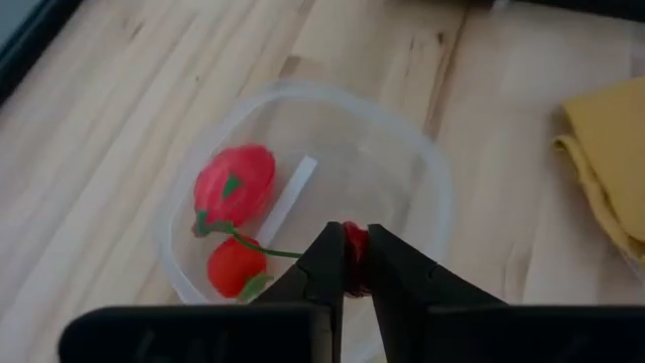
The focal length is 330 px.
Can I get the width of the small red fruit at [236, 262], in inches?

1.3 in

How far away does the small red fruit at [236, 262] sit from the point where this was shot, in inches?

8.2 in

